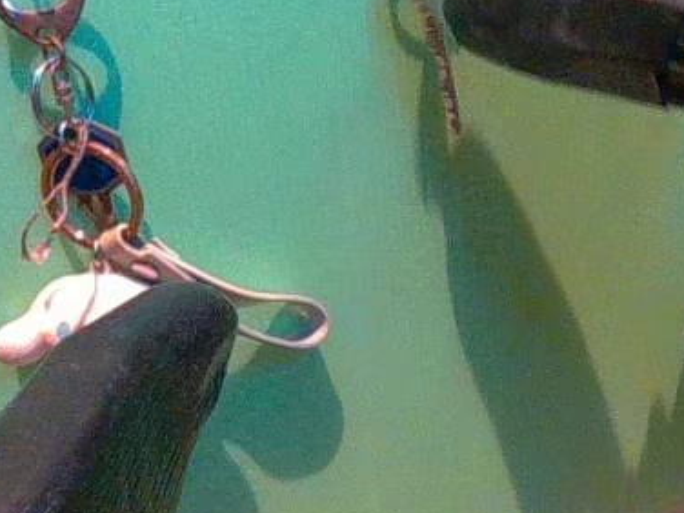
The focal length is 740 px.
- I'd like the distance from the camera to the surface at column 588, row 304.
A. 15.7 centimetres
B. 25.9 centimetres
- B.
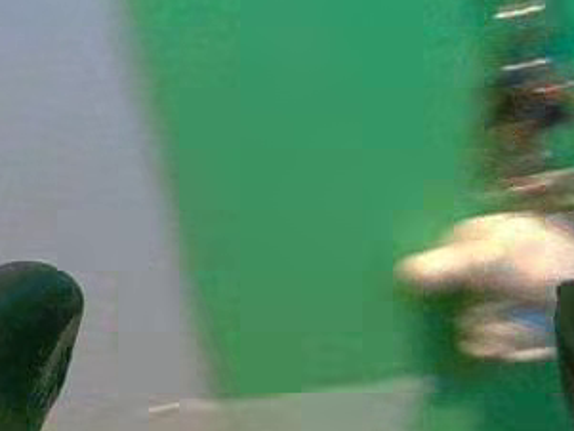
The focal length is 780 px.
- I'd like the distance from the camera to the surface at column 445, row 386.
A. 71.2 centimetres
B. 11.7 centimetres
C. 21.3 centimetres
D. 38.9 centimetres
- C.
